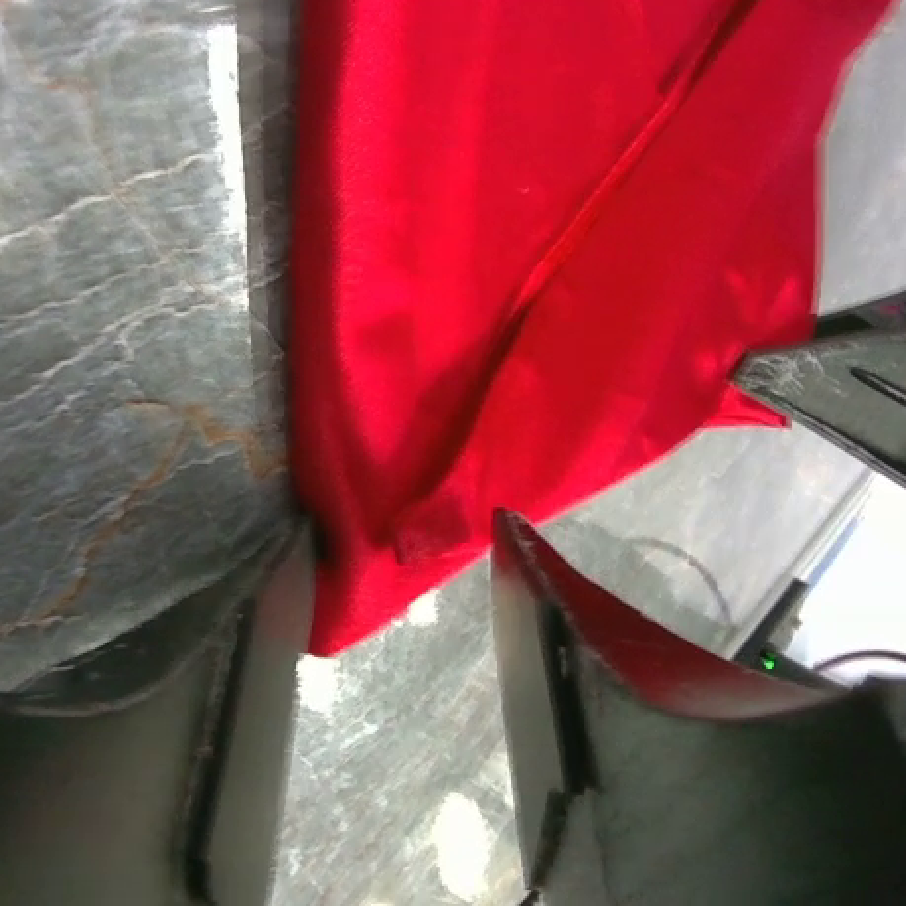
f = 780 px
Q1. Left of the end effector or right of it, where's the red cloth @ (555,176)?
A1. right

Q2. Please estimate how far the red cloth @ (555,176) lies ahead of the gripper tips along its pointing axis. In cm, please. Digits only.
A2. 7.0

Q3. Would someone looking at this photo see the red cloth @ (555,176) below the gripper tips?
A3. no

